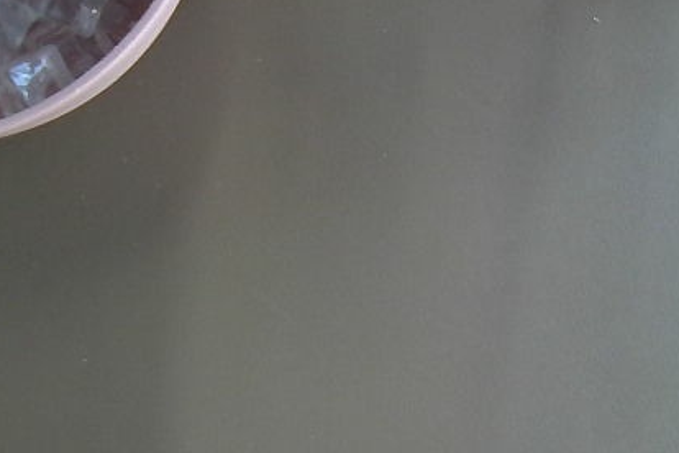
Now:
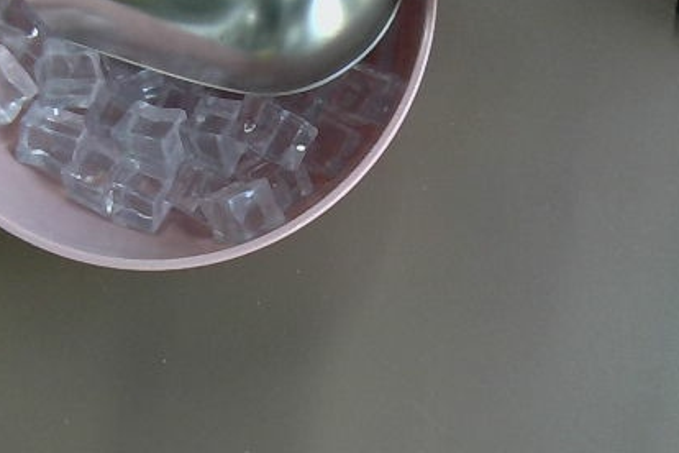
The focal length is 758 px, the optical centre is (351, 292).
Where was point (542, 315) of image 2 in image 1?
[393, 193]
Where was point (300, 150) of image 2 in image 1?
[95, 11]
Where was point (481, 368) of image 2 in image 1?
[332, 253]
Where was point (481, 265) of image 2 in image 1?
[325, 142]
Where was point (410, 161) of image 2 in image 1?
[241, 30]
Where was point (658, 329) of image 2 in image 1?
[514, 200]
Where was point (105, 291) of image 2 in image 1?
out of view
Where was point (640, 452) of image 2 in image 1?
[500, 329]
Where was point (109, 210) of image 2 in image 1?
out of view
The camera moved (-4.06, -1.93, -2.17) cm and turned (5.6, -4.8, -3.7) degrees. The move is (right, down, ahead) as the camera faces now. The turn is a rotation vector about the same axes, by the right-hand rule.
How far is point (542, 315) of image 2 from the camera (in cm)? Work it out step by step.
Same point in image 1: (393, 193)
Lens distortion: small
With the camera's turn undone = (393, 193) rotated by (-5.6, 4.8, 3.7) degrees = (461, 272)
Shift in x = 461 - 542 = -81 px
Pixels from centre = 461 - 351 = 110 px
Depth = (focal length × move right - pixels from centre × move ahead) / shift = (758 × (-4.06) - 110 × (-2.17)) / (-81) = (-3077.48 - (-238.7)) / (-81) = -2838.78 / (-81) = 35.0 cm
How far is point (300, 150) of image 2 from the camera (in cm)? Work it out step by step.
Same point in image 1: (95, 11)
Lens distortion: small
With the camera's turn undone = (95, 11) rotated by (-5.6, 4.8, 3.7) degrees = (186, 85)
Shift in x = 186 - 300 = -114 px
Pixels from centre = 186 - 351 = -165 px
Depth = (focal length × move right - pixels from centre × move ahead) / shift = (758 × (-4.06) - (-165) × (-2.17)) / (-114) = (-3077.48 - 358.05) / (-114) = -3435.53 / (-114) = 30.1 cm
